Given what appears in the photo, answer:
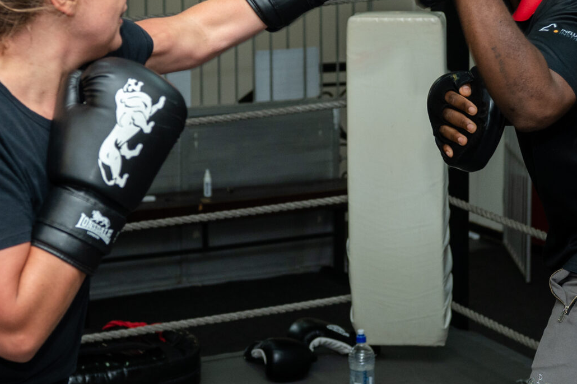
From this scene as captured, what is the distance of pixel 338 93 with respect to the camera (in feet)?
18.8

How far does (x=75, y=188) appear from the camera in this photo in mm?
1221

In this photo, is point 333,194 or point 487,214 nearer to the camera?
point 487,214

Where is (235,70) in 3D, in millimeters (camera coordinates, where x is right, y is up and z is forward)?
(-251, 574, 5541)

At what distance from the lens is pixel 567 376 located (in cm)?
180

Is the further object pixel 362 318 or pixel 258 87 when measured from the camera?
pixel 258 87

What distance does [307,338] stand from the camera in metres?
3.37

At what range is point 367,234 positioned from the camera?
3.37 meters

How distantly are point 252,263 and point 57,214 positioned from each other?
411cm

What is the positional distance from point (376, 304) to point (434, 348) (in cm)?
25

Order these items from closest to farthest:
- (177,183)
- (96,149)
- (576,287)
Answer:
(96,149) < (576,287) < (177,183)

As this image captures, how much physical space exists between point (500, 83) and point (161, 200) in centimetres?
335

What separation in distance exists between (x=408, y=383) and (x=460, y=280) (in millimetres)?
574

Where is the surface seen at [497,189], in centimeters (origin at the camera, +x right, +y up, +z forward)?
(107, 2, 604)

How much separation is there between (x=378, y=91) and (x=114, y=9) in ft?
6.88

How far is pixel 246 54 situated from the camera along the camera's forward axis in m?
5.75

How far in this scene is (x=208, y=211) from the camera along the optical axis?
495cm

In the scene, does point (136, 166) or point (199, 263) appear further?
point (199, 263)

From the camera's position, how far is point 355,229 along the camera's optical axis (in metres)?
3.37

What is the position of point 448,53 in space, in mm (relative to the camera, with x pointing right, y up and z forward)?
(463, 400, 3386)

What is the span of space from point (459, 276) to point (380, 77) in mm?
712

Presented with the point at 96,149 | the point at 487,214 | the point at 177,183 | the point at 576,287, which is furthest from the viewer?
the point at 177,183

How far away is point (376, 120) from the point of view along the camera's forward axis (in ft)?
10.9
